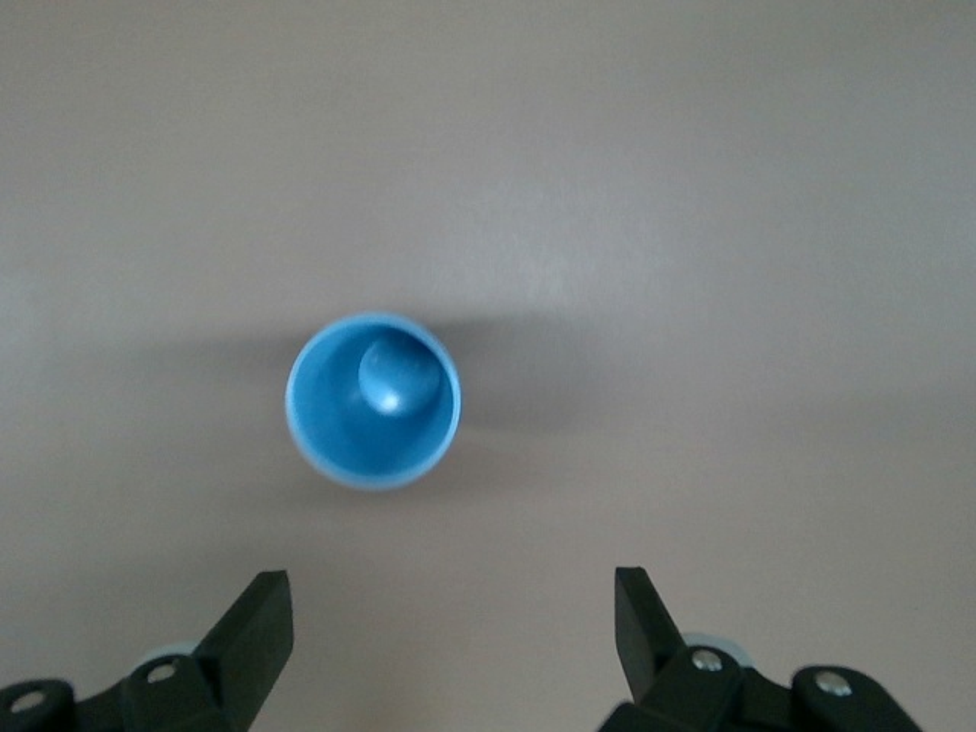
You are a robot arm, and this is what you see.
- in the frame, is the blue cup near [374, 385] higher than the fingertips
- Yes.
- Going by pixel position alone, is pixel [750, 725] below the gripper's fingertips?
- Yes.
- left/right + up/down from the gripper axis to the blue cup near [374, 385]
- Left: 6.5 centimetres; up: 2.2 centimetres.
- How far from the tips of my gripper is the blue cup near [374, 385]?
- About 24.4 centimetres.
